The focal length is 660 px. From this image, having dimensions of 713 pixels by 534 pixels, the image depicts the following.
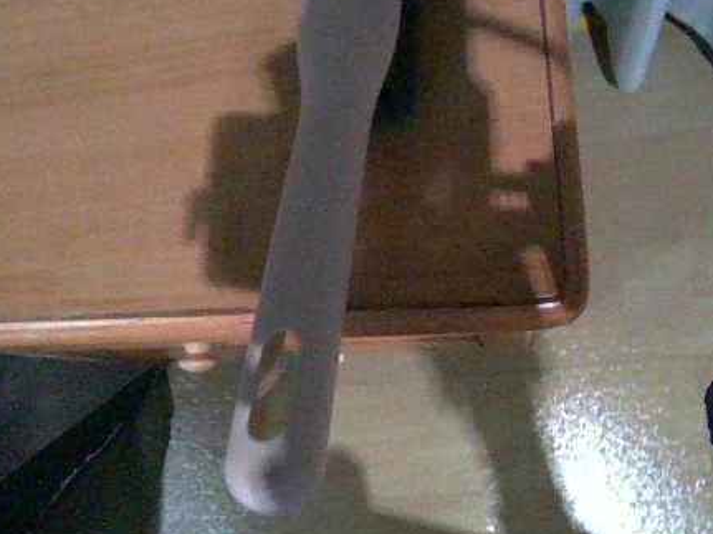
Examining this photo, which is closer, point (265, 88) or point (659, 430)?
point (265, 88)

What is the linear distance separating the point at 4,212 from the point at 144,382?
0.220 m

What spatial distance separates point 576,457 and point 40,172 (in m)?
0.571

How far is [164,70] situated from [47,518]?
0.235 meters

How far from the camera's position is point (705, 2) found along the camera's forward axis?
63.0cm

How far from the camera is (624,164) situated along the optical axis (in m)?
0.728

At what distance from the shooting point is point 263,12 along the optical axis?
0.268 meters

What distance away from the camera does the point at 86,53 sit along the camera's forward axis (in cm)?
28.6

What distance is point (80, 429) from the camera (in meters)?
0.087

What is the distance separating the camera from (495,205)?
0.245 metres

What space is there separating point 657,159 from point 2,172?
66.2 centimetres

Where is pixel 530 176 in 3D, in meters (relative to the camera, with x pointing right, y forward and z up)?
(0.065, 0.245, 0.034)

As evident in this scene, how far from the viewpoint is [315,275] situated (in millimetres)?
179

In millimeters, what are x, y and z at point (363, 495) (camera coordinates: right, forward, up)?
(7, 704, -241)

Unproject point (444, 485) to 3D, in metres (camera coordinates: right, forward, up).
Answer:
(0.091, 0.686, -0.226)

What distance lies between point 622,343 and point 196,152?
0.554 metres

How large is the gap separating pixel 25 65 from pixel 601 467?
607 millimetres

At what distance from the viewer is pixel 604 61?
74.1 cm

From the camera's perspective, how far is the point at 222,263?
0.836ft

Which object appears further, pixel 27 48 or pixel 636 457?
pixel 636 457
